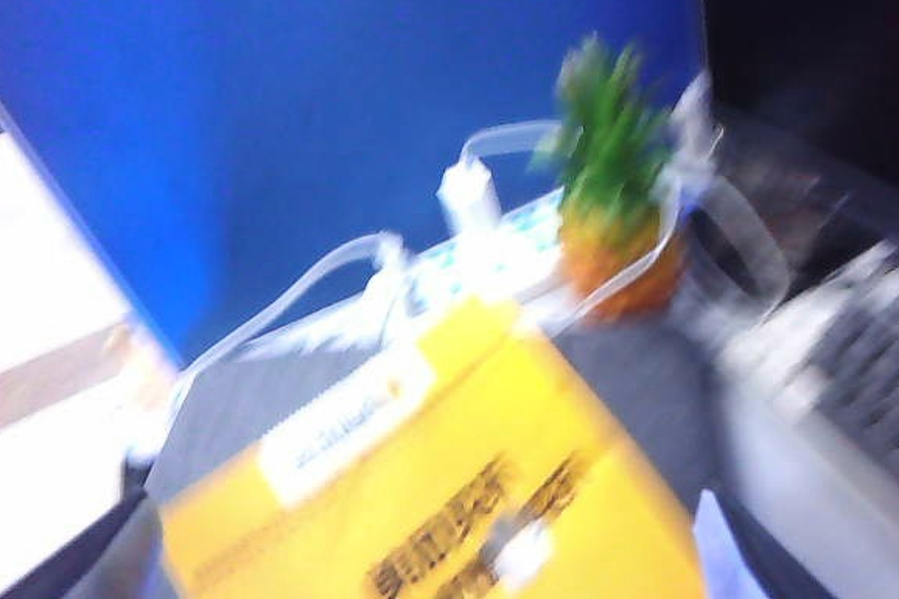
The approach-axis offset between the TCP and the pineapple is 396 millimetres.
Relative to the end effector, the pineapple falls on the right.
